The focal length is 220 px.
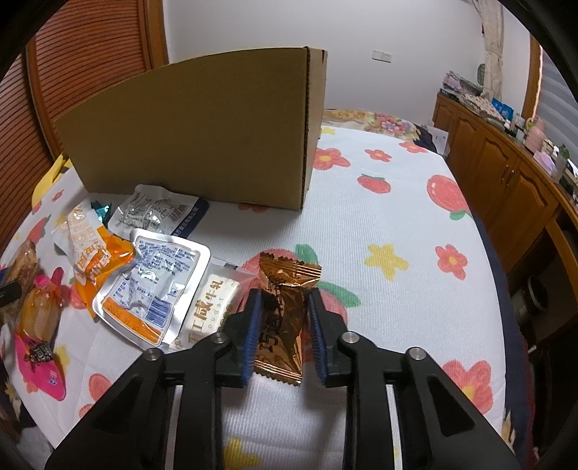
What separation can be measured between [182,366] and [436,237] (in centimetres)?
19.7

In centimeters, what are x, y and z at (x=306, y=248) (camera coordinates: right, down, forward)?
(1.6, 0.6, 15.3)

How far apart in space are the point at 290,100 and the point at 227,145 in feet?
0.18

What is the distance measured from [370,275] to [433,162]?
22.2 centimetres

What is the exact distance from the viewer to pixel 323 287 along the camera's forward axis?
0.13 m

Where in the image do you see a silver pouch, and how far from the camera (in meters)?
[155, 285], 0.119 meters

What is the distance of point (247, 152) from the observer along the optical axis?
0.14 meters

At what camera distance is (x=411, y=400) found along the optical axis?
48mm

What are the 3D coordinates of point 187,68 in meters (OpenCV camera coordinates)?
(-0.058, -0.103, 0.096)

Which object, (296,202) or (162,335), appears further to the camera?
(296,202)

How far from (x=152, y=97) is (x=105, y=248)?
0.389ft

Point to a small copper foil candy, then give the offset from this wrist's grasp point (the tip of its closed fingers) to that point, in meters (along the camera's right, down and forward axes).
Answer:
(283, 317), offset (-0.001, 0.004, -0.018)

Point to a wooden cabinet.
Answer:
[505,180]

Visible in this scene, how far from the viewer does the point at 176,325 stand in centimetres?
11.4

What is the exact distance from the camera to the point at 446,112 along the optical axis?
4.102 feet

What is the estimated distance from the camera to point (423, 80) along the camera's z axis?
128.6 centimetres

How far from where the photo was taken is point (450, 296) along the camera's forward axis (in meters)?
0.12

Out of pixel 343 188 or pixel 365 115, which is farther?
pixel 365 115

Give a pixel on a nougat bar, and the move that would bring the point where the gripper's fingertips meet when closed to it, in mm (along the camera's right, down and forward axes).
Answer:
(213, 311), offset (-37, 1, -21)

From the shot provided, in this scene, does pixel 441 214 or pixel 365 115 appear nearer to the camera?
pixel 441 214

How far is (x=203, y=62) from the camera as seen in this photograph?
9.3 cm

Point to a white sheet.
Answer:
(379,217)
